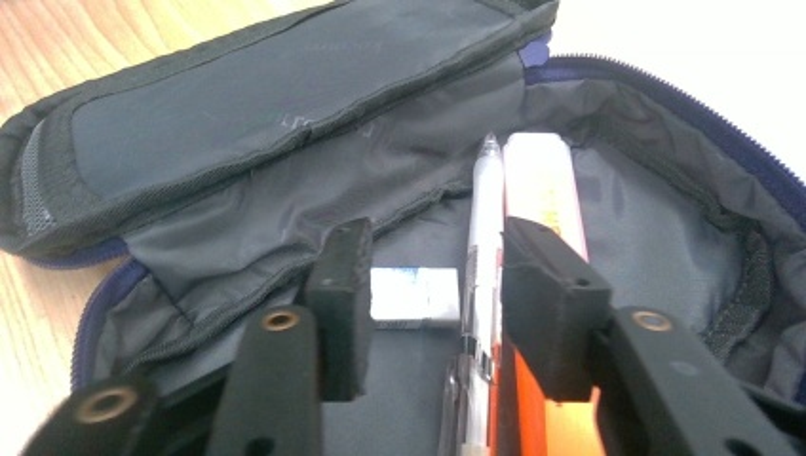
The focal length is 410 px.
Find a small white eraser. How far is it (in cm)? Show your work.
Position in the image: (413, 293)
Opposite edges: (415, 268), (415, 322)
Apparent span = 322 - 268 = 54 px
Actual span: about 1.7 cm
Distance from the camera = focal length * actual span / apparent span = 410 * 1.7 / 54 = 12.9 cm
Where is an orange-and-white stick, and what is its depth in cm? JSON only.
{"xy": [542, 179], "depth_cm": 14.6}
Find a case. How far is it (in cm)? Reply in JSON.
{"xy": [286, 105], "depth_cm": 14.8}
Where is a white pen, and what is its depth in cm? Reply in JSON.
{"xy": [487, 236], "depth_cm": 13.6}
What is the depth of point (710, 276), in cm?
14.0
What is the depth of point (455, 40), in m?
0.16
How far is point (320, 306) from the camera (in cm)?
7.3
